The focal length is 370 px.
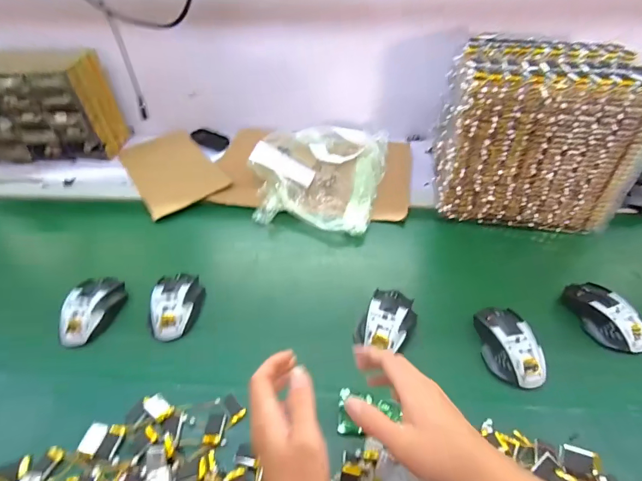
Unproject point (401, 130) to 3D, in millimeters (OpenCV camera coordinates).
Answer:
(224, -308, 1032)

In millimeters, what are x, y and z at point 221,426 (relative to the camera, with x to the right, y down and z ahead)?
(-117, 219, 437)

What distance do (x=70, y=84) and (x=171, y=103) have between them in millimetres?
238

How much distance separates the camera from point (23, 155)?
2.883 ft

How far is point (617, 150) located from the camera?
0.591 metres

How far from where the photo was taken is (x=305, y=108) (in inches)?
41.55

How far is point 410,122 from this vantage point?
3.329ft

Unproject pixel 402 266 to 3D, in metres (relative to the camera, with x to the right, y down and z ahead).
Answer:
(0.158, 0.052, 0.722)

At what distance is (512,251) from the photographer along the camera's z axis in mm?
696

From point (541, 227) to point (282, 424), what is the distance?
0.625 meters

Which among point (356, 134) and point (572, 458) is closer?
point (572, 458)

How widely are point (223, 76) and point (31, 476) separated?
90.5 centimetres

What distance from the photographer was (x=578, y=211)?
0.674m

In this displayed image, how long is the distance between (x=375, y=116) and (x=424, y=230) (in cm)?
45.1

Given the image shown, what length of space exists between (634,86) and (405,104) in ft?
1.762

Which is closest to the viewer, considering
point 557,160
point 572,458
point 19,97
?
point 572,458

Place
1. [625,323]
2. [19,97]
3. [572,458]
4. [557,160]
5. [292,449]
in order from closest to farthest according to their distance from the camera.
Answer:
[292,449], [572,458], [625,323], [557,160], [19,97]

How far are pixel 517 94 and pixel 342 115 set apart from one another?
55.0cm

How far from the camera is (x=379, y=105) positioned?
3.348 feet

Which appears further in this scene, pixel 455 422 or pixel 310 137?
pixel 310 137

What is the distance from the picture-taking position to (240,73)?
989 mm

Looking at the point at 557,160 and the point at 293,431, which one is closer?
the point at 293,431

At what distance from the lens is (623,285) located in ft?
2.054
